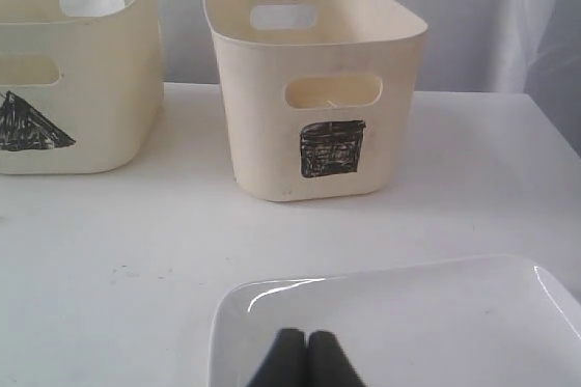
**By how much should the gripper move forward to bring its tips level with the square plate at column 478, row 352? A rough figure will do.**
18 cm

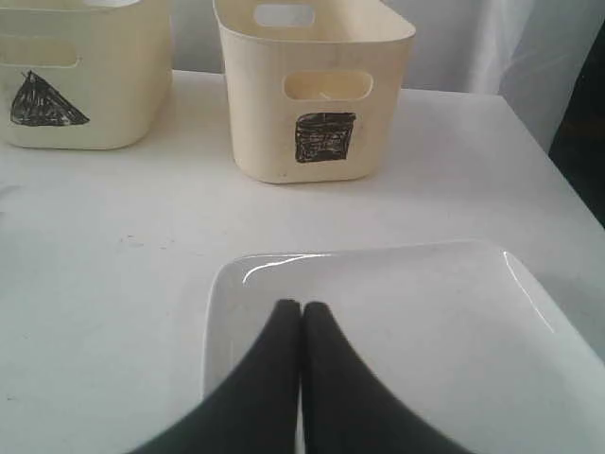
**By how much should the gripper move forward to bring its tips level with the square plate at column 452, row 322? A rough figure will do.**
19 cm

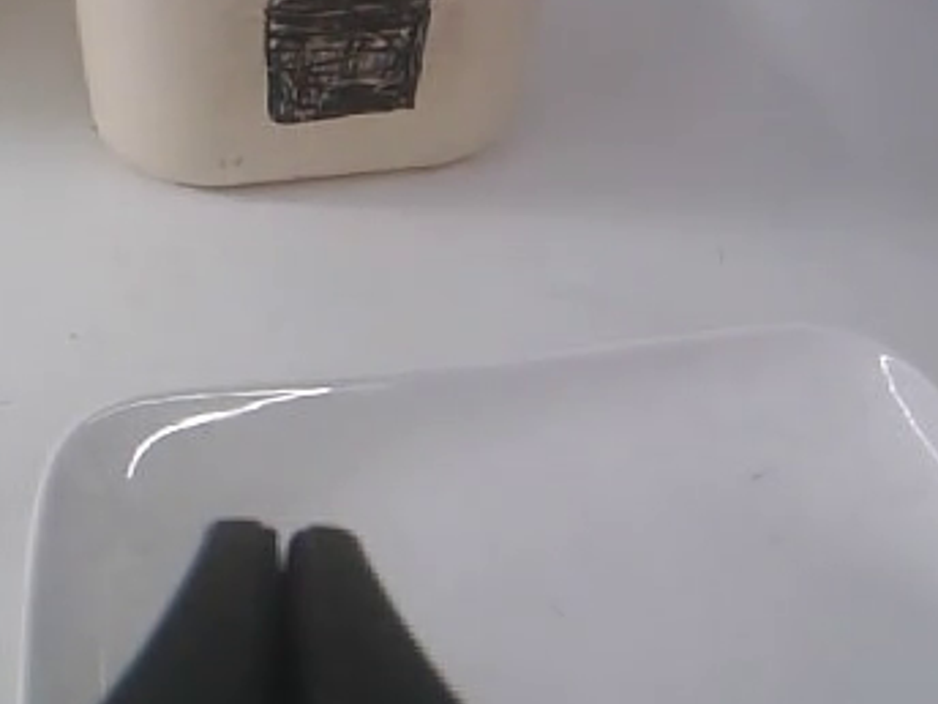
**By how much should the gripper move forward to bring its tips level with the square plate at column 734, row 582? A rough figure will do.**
18 cm

